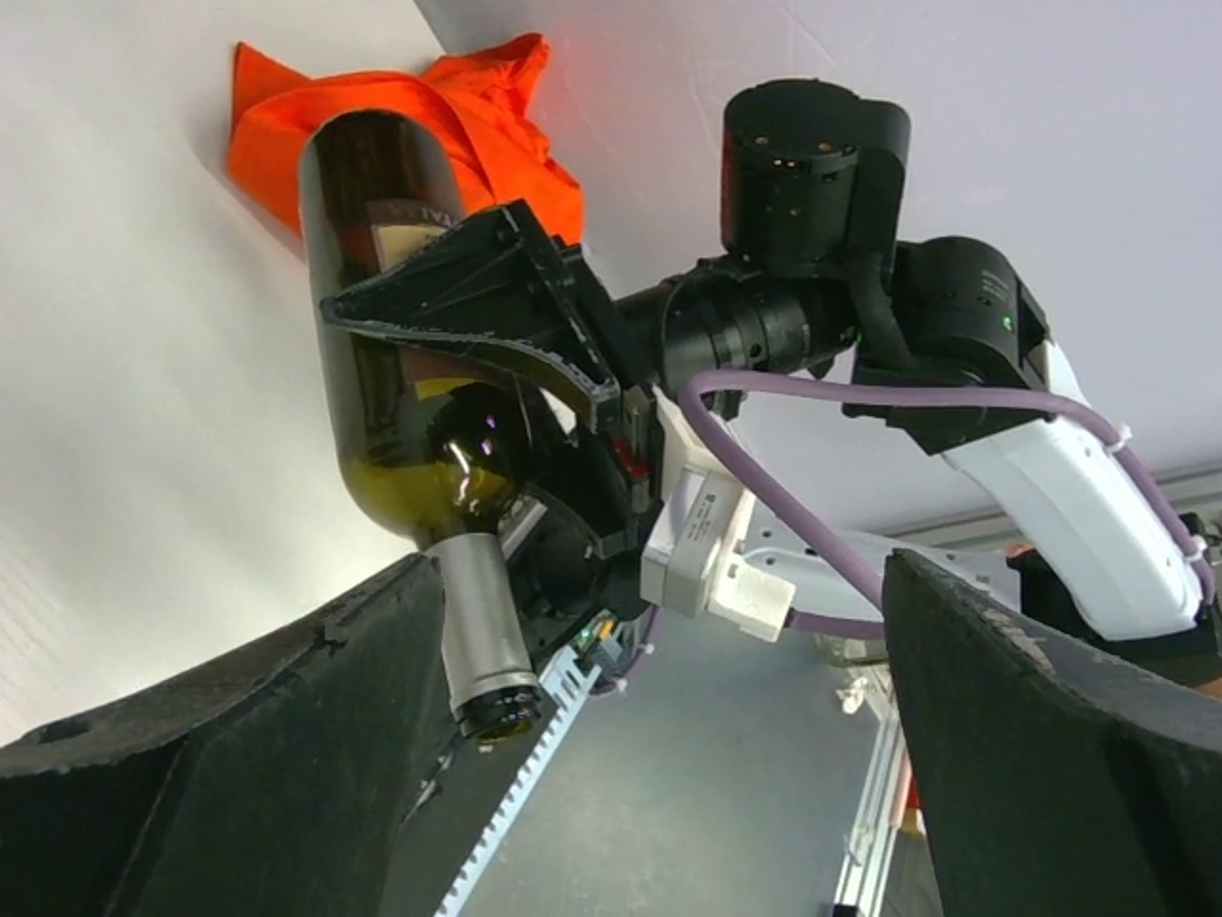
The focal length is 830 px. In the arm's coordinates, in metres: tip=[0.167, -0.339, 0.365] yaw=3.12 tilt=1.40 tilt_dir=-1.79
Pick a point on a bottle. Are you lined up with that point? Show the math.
Bottle: pixel (428, 415)
Where the gripper would land if lowered vertically: (50, 722)
Offset right in the picture ≈ 0.038 m
Offset up in the picture ≈ 0.095 m
Picture right, in the arm's axes = (cos(yaw), sin(yaw)) = (cos(3.12), sin(3.12)) = (-1.000, 0.022)
Picture up, in the arm's axes = (-sin(yaw), cos(yaw)) = (-0.022, -1.000)
Move = offset right * picture right + offset up * picture up = 0.038 * (-1.000, 0.022) + 0.095 * (-0.022, -1.000) = (-0.040, -0.094) m
Goal = tip + move = (0.167, -0.339) + (-0.040, -0.094) = (0.127, -0.433) m
Length of the move = sqrt((-0.040)^2 + (-0.094)^2) = 0.102 m
Lined up (within 0.02 m)? 0.102 >= 0.02, so no
